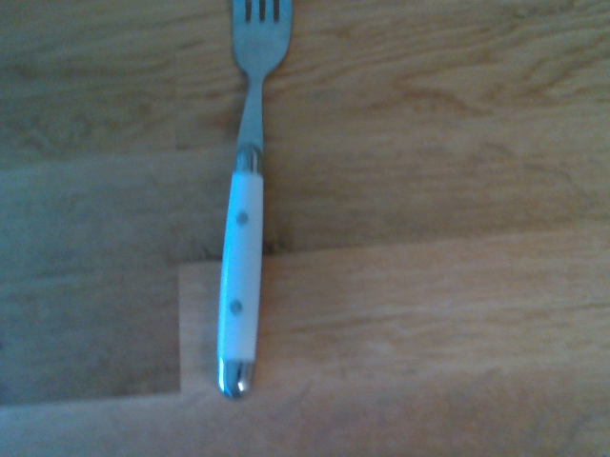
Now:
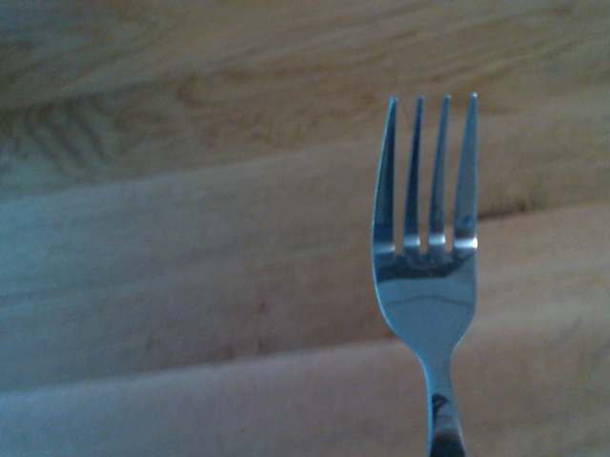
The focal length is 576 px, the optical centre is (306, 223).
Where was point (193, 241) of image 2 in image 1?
out of view
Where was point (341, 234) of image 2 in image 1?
[88, 259]
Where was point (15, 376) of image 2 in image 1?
out of view
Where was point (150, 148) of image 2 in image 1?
out of view
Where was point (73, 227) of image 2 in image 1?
out of view
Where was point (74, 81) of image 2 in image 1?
out of view
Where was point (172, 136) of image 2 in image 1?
out of view
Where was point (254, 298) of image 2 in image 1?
out of view
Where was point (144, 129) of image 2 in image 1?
out of view
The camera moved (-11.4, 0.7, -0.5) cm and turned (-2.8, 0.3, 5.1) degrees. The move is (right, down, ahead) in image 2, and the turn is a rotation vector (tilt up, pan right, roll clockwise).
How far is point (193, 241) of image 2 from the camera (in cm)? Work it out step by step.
In image 1: out of view, so can't triangulate
Estimated depth ≈ 27.4 cm
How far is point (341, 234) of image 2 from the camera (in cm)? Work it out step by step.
In image 1: (88, 259)
Lens distortion: small
With the camera's turn undone = (88, 259) rotated by (2.8, -0.3, -5.1) degrees = (88, 250)
Shift in x = 88 - 341 = -253 px
Pixels from centre = 88 - 306 = -218 px
Depth = (focal length × move right - pixels from centre × move ahead) / shift = (576 × (-11.4) - (-218) × (-0.5)) / (-253) = (-6566.4 - 109) / (-253) = -6675.4 / (-253) = 26.4 cm
